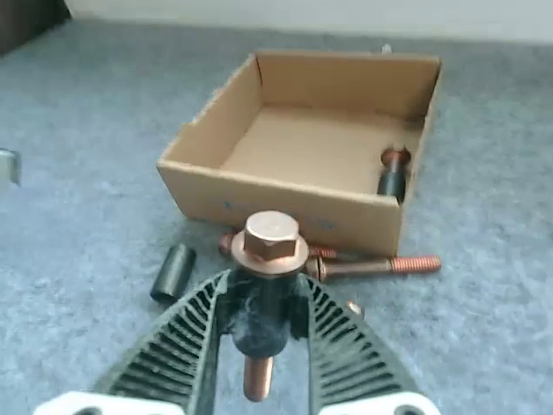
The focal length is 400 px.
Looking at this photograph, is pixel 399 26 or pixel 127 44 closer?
pixel 399 26

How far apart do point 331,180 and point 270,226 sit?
0.19m

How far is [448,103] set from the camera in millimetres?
332

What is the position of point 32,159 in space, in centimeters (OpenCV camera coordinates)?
(-23.7, -4.7, 39.4)

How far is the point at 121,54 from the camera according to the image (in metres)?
0.54

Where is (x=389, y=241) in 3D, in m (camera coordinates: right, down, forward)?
(0.063, 0.019, 0.219)

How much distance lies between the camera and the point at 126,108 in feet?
1.41

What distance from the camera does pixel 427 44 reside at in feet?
1.34

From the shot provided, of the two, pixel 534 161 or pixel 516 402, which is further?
pixel 534 161

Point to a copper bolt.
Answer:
(271,241)

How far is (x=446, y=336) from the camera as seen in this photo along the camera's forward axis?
0.20m

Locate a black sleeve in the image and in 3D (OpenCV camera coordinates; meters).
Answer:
(261,327), at (-0.004, 0.034, 0.114)

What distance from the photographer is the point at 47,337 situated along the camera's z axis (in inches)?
9.56

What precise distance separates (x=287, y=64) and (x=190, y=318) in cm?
27.3

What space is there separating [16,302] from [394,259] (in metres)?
0.25

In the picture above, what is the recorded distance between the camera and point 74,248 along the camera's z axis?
0.961 ft

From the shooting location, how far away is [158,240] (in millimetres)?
282

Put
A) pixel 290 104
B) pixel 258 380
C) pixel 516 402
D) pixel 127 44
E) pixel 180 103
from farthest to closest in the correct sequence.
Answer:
pixel 127 44 → pixel 180 103 → pixel 290 104 → pixel 516 402 → pixel 258 380

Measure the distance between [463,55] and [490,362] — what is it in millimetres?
303
